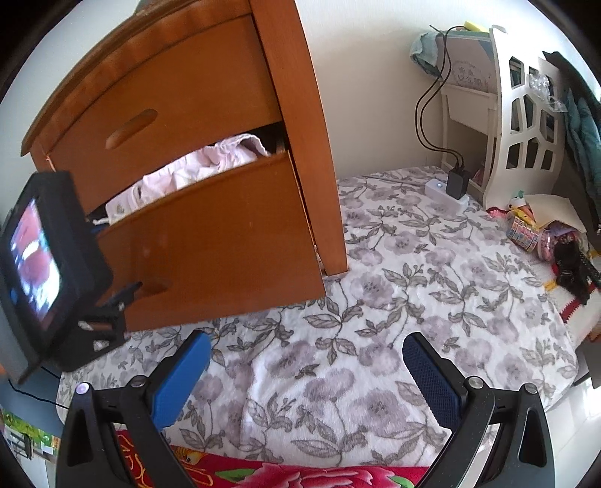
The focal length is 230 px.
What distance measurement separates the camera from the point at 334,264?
39.2 cm

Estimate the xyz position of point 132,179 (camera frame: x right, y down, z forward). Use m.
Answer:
(-0.245, -0.120, 0.244)

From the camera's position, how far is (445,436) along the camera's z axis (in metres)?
0.187

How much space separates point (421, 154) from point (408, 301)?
528mm

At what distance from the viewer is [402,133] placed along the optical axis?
1.824 feet

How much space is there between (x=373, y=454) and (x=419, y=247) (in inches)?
14.27

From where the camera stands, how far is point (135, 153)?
0.718 ft

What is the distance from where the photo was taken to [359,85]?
0.457m

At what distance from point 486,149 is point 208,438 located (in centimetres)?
106.4

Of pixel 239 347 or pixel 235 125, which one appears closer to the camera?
pixel 235 125

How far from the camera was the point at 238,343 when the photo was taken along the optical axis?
35.4cm

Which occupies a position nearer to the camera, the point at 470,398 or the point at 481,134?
the point at 470,398

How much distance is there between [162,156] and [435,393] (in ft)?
1.131

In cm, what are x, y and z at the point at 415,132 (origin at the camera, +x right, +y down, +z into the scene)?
(33.5, -39.7, 55.3)

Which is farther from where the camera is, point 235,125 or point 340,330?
point 340,330

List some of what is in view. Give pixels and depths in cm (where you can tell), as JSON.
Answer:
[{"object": "floral blanket", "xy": [394, 300], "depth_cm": 34.5}, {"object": "wooden dresser", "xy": [301, 112], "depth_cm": 21.7}, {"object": "drawer", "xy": [225, 240]}, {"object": "underwear", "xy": [195, 169]}]

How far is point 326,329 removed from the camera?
341mm

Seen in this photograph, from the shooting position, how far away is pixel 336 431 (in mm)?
235
